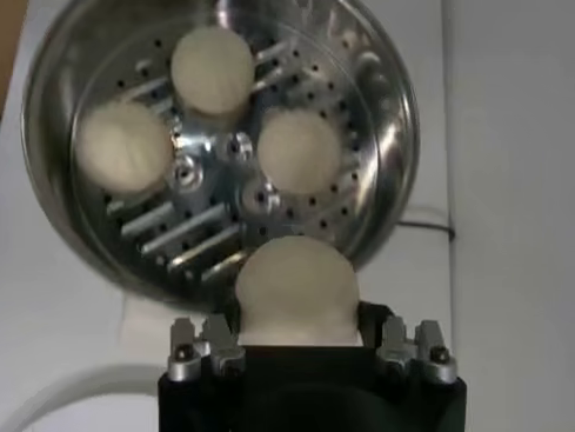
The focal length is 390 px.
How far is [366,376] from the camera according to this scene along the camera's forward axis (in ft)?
0.496

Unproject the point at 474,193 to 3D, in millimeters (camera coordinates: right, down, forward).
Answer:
(244, -29, 513)

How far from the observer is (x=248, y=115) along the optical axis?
36.5 centimetres

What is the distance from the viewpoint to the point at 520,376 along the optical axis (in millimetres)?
403

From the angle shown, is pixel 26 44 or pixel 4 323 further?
pixel 26 44

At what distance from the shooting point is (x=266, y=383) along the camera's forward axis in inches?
5.76

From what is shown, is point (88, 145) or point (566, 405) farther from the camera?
point (566, 405)

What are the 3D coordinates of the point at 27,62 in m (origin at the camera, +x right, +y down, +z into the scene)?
(-0.341, -0.200, 0.503)

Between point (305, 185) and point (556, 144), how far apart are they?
0.264 m

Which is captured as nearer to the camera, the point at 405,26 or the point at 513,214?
the point at 513,214

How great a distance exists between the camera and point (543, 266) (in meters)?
0.390

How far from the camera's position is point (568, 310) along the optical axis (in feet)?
1.174

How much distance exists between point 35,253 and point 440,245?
1.694 feet

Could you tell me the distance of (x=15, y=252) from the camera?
17.70 inches

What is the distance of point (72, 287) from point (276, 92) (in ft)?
1.067

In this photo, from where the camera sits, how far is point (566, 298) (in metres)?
0.362

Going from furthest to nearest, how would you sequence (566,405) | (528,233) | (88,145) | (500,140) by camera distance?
(500,140)
(528,233)
(566,405)
(88,145)

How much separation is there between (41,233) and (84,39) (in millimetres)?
258

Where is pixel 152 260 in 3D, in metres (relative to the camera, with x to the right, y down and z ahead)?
(-0.114, 0.038, 0.327)

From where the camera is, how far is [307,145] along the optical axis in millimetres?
333

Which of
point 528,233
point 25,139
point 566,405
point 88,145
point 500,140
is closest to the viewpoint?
point 25,139

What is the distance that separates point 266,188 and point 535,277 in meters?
0.289

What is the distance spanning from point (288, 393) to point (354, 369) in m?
0.033
